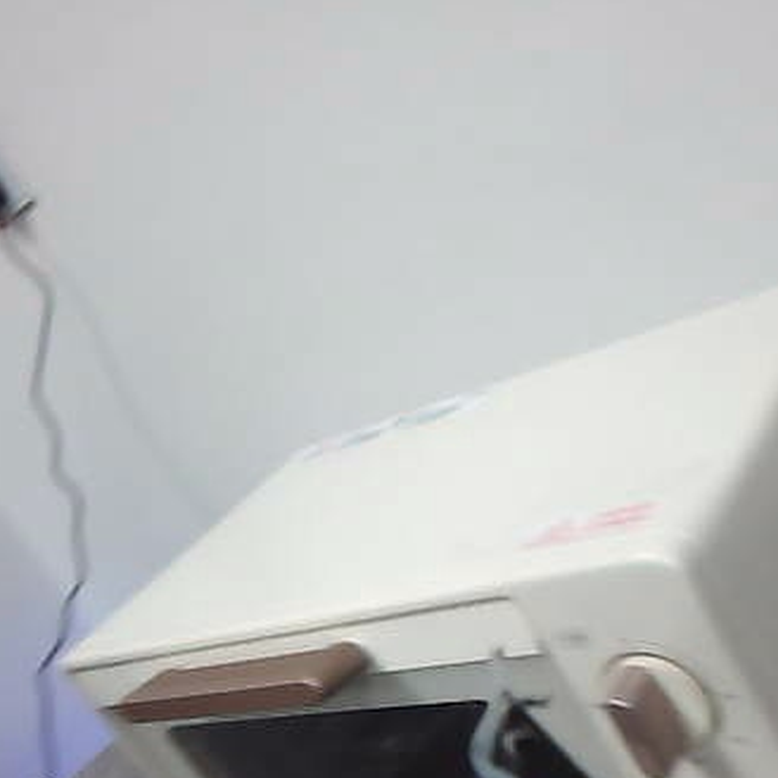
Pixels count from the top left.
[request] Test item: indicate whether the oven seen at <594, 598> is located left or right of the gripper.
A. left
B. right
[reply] B
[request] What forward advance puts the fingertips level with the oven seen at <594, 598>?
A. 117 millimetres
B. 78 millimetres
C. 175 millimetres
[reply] C
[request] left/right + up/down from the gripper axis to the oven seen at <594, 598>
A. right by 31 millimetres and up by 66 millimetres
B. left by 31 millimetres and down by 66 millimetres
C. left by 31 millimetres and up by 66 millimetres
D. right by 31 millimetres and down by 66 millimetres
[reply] D
